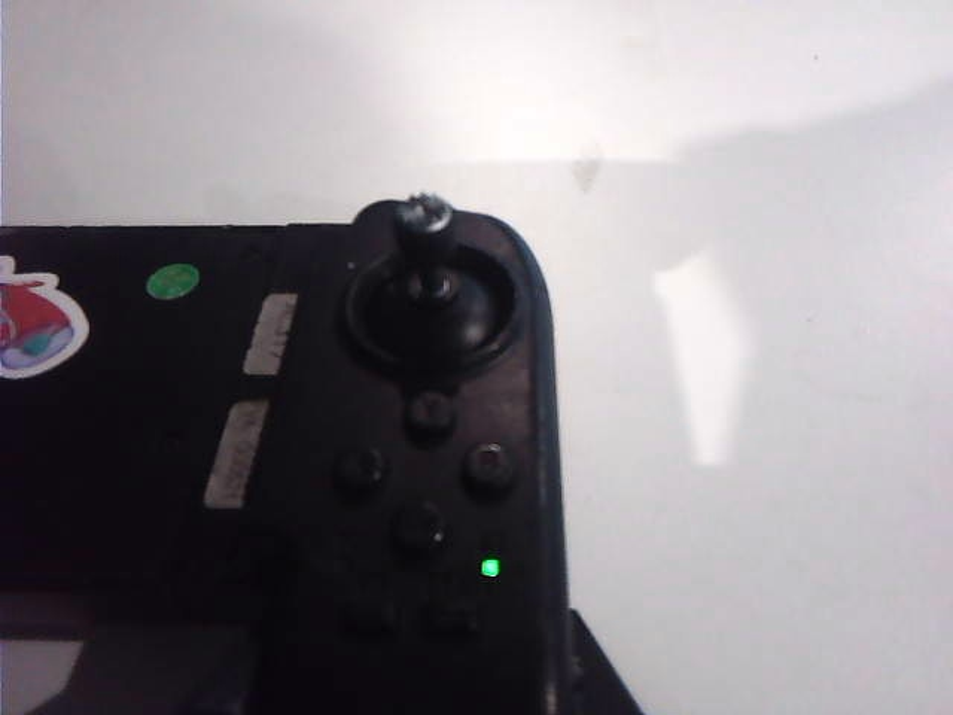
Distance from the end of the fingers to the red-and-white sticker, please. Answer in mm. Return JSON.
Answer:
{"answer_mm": 88}
